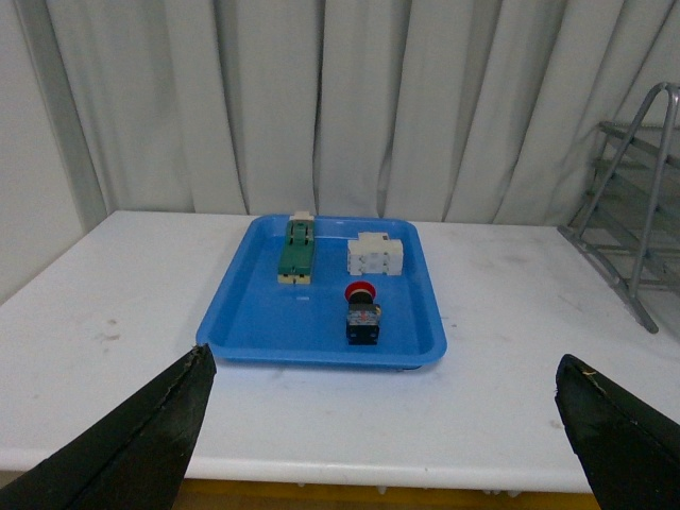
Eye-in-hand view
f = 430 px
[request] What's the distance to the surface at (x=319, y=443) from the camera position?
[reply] 375 mm
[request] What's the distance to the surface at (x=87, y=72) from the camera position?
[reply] 614 mm
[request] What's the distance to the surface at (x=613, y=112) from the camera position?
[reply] 623 mm
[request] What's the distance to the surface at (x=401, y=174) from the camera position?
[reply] 692 mm
